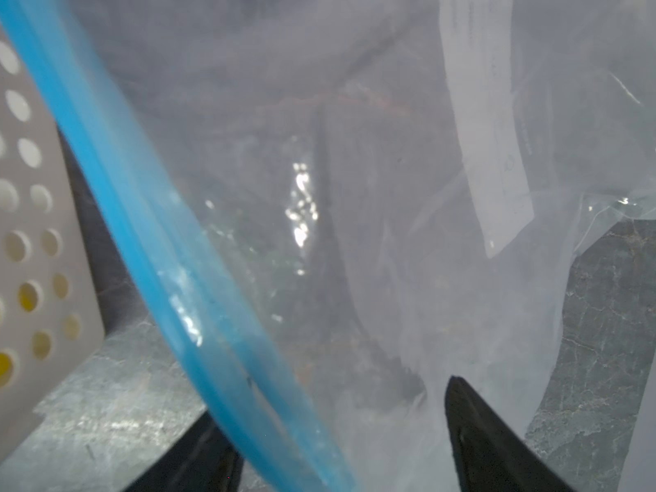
Question: How far is the spot at pixel (115,429) from me, looking through this camera?
Answer: 13.4 centimetres

Question: How far is the spot at pixel (326,332) from me, looking through this camera?
Answer: 15.5 centimetres

Question: How far is the spot at pixel (274,53) from me, looking through this camera?
Answer: 13.4 centimetres

Question: How far is the spot at pixel (50,448) from me, looking through this camera?
Answer: 12.9 centimetres

Question: How far is the spot at pixel (622,436) from me, looking through this camera?
Answer: 22.5 centimetres

Question: How far is the spot at pixel (199,58) from me, looking through this camera?
Answer: 12.7 centimetres

Question: How far into the scene is the spot at pixel (124,381), counting from the camera?
Answer: 13.4 centimetres

